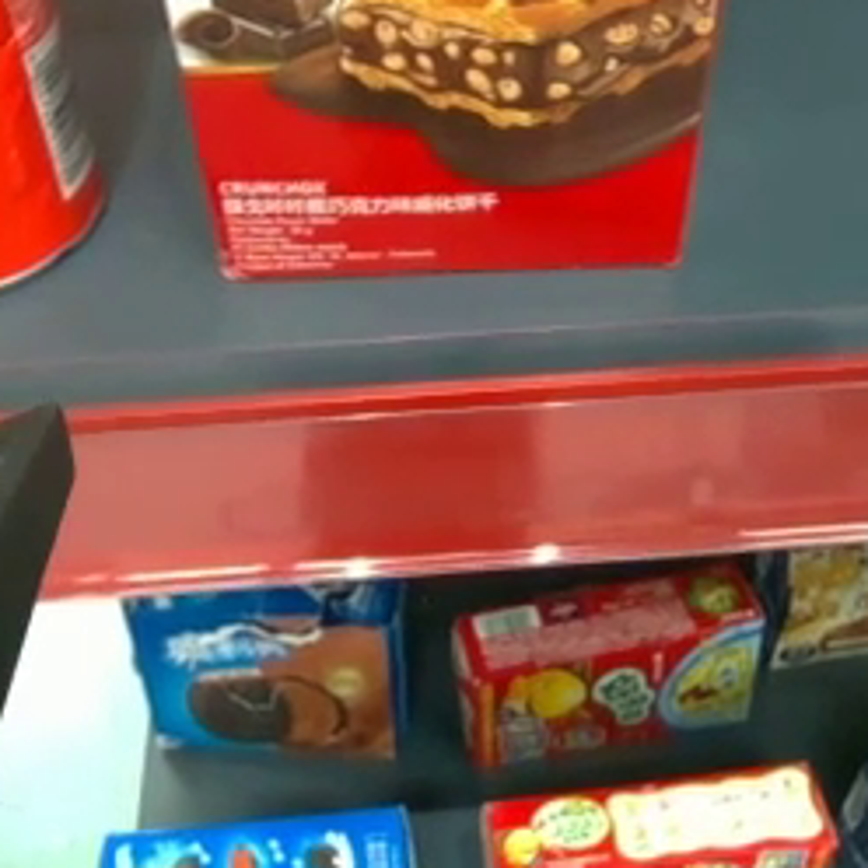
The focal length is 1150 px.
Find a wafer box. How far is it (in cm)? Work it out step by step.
Location: (442, 33)
Opposite edges: (183, 78), (705, 78)
Size in the image = 705 − 183 = 522 px
Physical size ≈ 9.7 cm
Distance from the camera = focal length × physical size ÷ size in the image = 1150 × 9.7 ÷ 522 = 21.4 cm
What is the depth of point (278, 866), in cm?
50.1
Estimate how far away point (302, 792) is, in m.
0.617
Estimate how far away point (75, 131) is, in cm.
25.3
